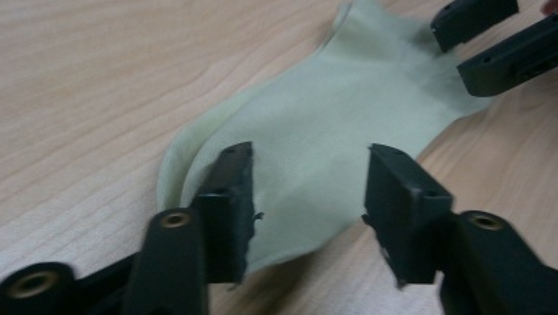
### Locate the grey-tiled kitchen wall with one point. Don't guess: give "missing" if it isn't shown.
missing

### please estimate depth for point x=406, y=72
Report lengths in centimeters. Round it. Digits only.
17

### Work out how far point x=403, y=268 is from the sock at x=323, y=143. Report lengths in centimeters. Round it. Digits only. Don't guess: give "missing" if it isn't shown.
6

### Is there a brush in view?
No.

